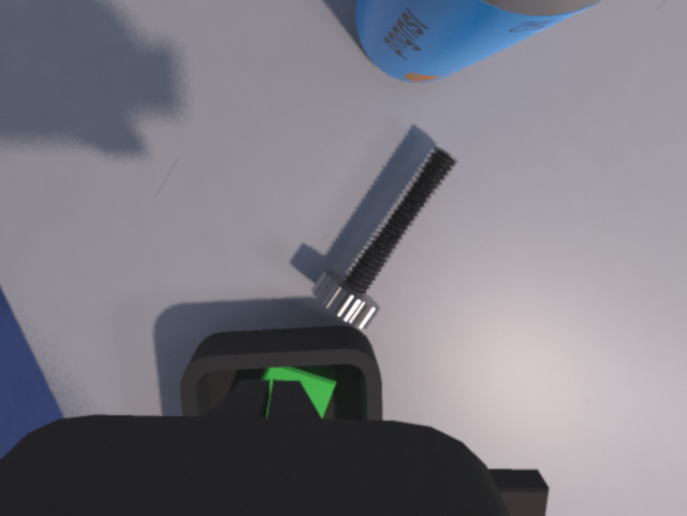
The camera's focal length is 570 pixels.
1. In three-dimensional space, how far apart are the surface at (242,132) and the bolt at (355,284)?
Approximately 8 cm.
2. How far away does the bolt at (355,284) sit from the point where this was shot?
Approximately 24 cm.
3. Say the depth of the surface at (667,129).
Approximately 25 cm.
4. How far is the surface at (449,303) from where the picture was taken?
Approximately 26 cm.
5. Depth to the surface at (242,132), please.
Approximately 24 cm.
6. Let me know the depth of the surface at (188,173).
Approximately 24 cm.
